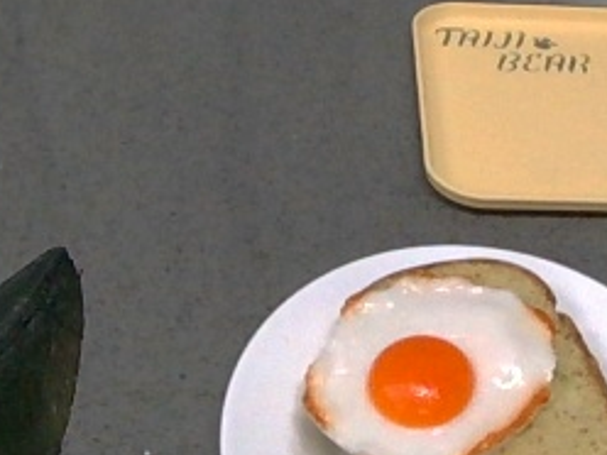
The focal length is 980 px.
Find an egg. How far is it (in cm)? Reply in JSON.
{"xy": [429, 373], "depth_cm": 36.7}
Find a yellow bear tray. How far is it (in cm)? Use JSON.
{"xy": [554, 106], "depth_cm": 63.9}
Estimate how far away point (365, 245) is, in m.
0.513
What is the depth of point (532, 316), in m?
0.386
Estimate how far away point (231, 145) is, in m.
0.582
